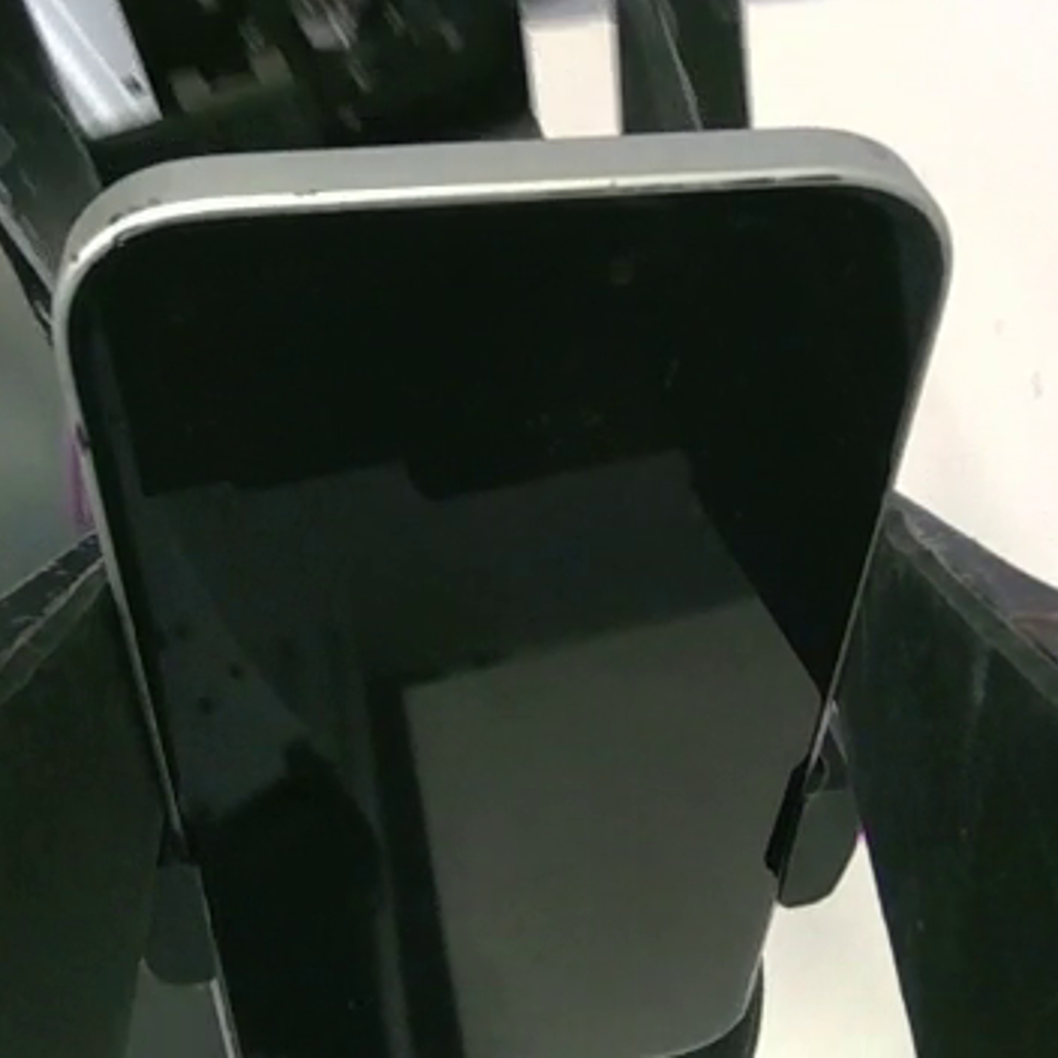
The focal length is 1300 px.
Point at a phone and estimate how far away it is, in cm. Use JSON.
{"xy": [494, 380], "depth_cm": 10.4}
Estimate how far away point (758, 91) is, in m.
0.73
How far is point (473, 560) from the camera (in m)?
0.12
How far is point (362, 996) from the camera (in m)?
0.15
